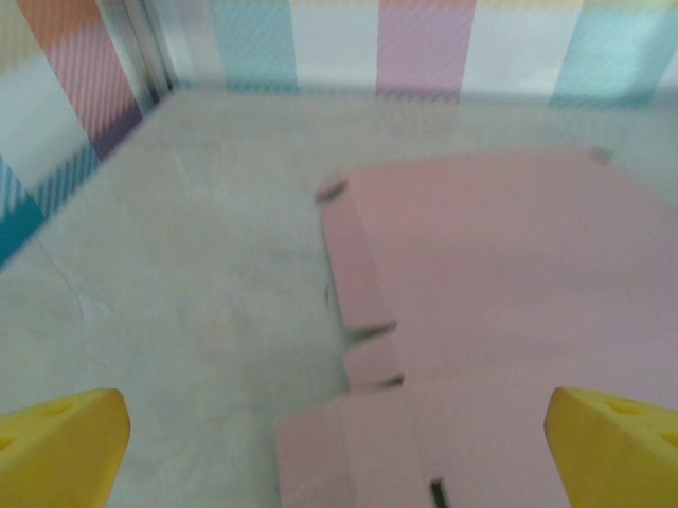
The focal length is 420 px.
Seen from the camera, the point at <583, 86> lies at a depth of 39.4 cm.
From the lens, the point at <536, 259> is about 26.1 cm away.
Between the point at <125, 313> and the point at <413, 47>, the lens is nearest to the point at <125, 313>.
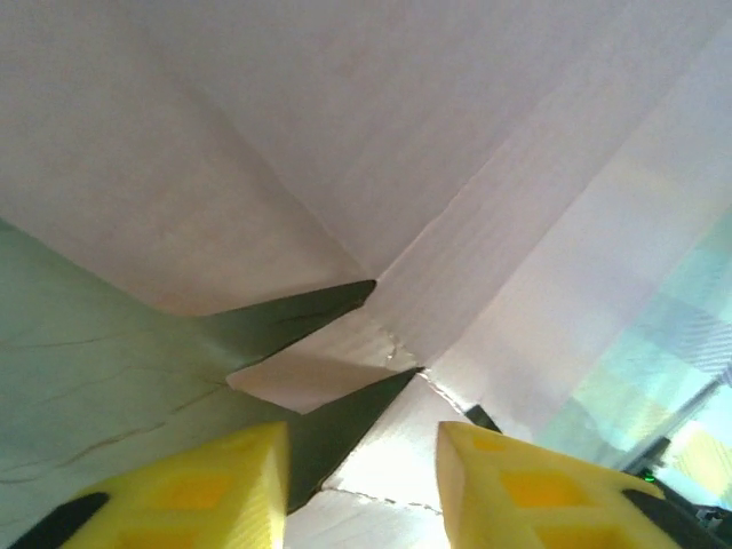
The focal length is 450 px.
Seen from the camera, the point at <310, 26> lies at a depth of 6.7 cm.
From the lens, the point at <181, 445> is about 8.9 cm away.
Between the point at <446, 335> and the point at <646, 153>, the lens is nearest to the point at <446, 335>.
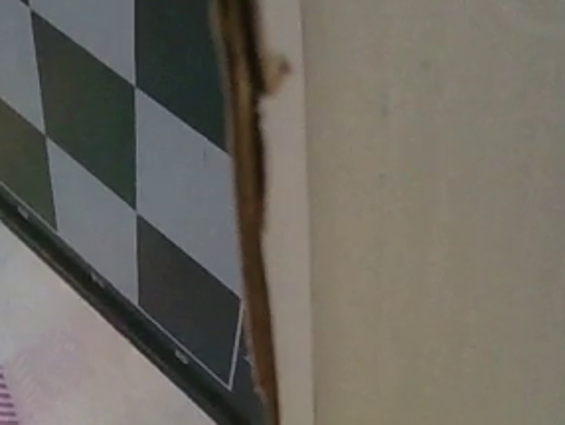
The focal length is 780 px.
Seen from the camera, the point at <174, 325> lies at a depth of 22.5 cm.
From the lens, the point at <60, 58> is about 20.1 cm away.
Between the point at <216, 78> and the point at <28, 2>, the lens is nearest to the point at <216, 78>.
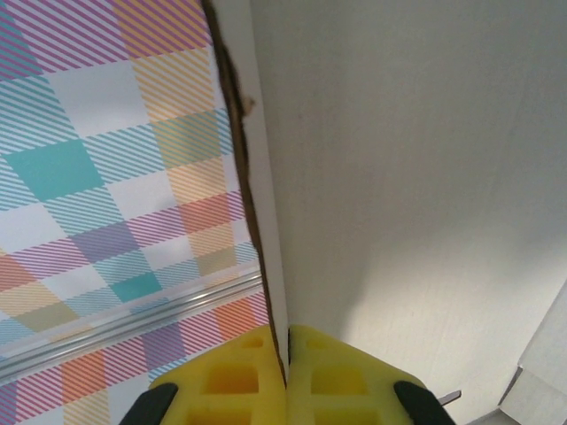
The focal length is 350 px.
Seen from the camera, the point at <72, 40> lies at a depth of 35.1 cm.
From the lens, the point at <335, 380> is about 7.2 cm away.
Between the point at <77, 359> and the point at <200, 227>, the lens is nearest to the point at <200, 227>.
